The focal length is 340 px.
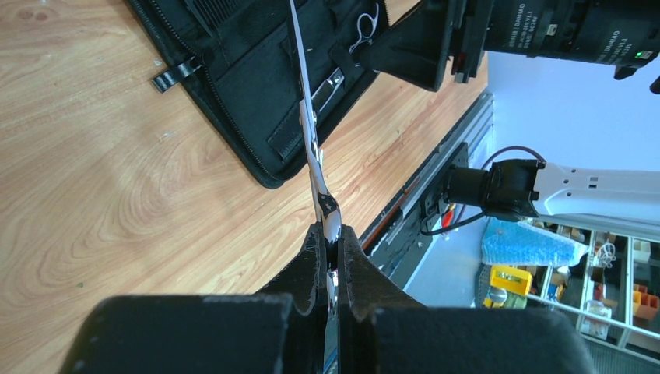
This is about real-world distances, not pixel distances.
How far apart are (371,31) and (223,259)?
9.78 inches

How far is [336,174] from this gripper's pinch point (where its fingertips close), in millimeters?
191

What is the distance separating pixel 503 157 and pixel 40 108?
0.870 metres

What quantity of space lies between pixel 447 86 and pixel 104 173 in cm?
49.5

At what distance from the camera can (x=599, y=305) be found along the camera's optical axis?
12.761 feet

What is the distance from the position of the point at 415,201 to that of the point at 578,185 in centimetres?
21.1

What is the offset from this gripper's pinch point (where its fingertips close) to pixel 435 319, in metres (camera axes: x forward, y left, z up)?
(-0.117, -0.011, 0.005)

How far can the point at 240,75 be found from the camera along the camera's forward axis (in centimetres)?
22.2

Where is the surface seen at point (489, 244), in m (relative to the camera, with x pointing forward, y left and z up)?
(0.874, -0.399, -0.141)

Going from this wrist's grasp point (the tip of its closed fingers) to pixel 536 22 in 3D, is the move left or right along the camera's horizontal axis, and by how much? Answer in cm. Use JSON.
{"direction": "right", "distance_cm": 13.7}

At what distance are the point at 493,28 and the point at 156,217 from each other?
260 mm

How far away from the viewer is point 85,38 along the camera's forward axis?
160 millimetres

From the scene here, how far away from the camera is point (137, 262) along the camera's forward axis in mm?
196

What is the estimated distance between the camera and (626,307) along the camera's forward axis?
3.679 metres

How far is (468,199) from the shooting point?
0.546 m

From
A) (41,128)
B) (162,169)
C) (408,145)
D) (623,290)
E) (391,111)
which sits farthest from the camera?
(623,290)

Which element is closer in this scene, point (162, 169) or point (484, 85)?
point (162, 169)

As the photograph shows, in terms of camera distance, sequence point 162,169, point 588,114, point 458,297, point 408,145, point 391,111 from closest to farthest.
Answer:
point 162,169 → point 391,111 → point 408,145 → point 588,114 → point 458,297

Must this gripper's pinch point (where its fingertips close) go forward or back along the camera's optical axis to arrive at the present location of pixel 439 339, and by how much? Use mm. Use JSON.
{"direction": "back", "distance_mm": 118}

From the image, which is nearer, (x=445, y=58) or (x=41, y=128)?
(x=41, y=128)

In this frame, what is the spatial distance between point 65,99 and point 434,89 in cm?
24.4

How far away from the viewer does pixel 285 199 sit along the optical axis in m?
0.286

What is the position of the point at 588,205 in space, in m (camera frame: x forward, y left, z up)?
(0.429, -0.325, -0.019)

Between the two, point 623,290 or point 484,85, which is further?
point 623,290

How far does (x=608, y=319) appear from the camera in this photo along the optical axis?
365.1 cm

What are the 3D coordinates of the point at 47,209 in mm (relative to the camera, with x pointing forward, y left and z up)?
(159, 138, -9)

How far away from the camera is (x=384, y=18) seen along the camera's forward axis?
1.104 feet
